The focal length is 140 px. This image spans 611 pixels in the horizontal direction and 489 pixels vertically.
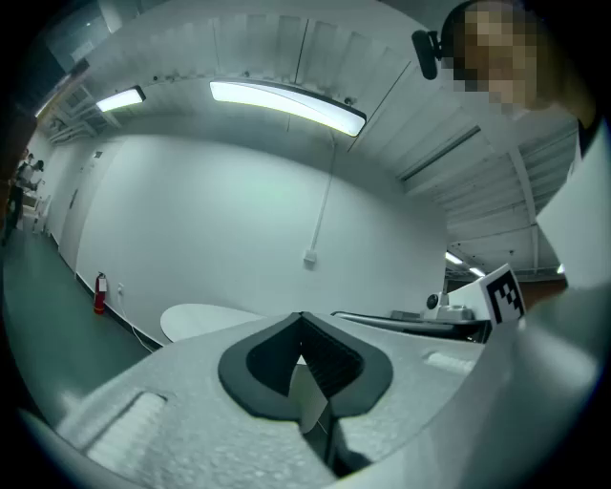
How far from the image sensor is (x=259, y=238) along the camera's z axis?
113.1 cm

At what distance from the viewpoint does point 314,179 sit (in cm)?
129.9

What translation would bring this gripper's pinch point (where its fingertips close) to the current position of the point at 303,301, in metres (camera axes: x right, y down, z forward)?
(-0.020, 0.426, 1.009)

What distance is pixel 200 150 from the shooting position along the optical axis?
3.751ft

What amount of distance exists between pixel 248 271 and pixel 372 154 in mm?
1750

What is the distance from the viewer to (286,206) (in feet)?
3.97

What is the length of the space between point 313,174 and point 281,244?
0.75 meters

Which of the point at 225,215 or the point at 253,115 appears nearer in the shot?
the point at 225,215

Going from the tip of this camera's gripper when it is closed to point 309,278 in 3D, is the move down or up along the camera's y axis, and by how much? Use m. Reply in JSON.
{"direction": "down", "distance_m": 0.241}

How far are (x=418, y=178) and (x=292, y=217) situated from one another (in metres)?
1.49

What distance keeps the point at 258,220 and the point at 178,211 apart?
77.4 cm

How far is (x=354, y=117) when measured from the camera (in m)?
0.75

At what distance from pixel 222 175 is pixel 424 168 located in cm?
210.2

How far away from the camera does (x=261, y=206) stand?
3.849 feet

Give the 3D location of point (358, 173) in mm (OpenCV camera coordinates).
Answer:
(578, -742, 1405)

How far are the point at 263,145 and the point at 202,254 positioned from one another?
117.9 cm

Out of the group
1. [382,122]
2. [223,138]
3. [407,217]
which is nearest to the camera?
[382,122]

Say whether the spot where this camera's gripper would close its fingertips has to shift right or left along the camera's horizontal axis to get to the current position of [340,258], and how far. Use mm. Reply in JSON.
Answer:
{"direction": "right", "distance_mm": 303}

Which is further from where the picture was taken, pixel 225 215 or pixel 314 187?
pixel 314 187

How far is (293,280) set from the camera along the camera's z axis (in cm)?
113.0

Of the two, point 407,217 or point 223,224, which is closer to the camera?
point 223,224

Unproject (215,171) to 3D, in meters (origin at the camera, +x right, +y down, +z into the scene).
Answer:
(-0.840, -0.670, 1.149)

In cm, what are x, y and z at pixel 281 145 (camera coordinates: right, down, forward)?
(-23.9, -98.9, 129.8)

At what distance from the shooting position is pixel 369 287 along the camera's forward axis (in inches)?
48.88

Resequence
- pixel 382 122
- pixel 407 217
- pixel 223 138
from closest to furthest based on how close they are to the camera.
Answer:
1. pixel 382 122
2. pixel 223 138
3. pixel 407 217

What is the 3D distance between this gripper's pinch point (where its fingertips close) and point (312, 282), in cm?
108.1

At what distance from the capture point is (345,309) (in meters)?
1.17
